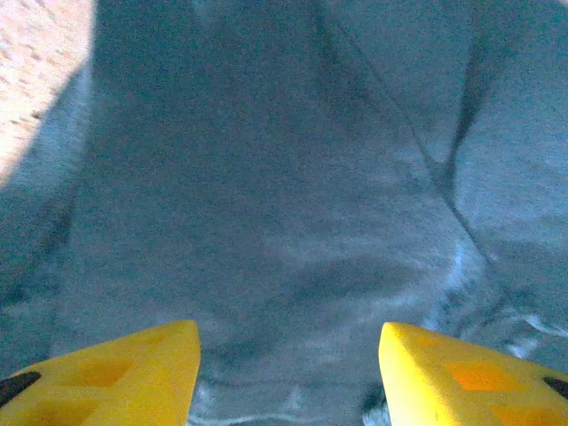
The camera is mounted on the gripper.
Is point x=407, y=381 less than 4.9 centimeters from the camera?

no

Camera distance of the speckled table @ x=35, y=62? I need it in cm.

12 centimeters

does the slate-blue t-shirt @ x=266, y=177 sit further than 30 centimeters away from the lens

no

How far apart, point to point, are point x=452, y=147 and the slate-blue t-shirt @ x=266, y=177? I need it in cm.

8 centimeters

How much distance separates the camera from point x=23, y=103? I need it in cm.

13 centimeters

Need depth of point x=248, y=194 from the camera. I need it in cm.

15 centimeters

